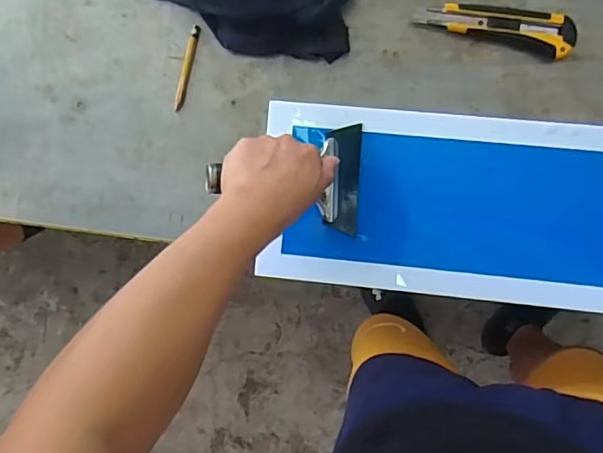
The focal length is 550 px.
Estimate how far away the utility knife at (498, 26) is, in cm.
58.5
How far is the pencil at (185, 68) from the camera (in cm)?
62.7
